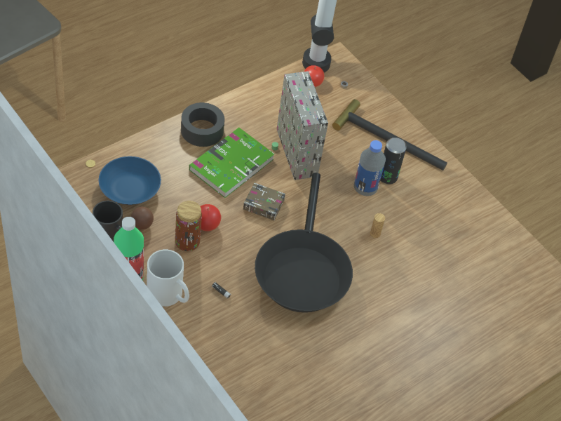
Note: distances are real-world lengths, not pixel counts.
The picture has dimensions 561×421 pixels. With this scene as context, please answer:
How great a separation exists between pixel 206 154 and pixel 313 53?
1.515 ft

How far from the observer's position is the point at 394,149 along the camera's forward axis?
2.943 meters

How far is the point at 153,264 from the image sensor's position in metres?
2.730

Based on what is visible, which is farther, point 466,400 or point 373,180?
point 373,180

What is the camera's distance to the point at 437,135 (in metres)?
4.326

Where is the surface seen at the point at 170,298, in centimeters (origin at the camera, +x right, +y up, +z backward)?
(-25.9, -20.8, -272.4)

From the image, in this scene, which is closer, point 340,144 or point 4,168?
point 4,168

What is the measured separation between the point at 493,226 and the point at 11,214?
123.1cm

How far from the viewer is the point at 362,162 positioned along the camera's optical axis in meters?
2.930

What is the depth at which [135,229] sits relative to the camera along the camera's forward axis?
263.7 centimetres

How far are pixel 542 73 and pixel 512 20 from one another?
1.074 ft

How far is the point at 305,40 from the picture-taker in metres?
4.569

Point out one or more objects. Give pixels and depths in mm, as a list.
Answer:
- box [301,125]: 2869 mm
- bowl [130,180]: 2962 mm

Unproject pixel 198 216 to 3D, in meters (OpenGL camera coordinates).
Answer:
(-0.197, -0.014, -2.752)

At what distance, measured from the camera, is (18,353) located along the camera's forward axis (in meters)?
3.587

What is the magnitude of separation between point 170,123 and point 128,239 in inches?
22.04

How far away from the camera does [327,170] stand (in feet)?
10.024

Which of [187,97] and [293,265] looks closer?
[293,265]
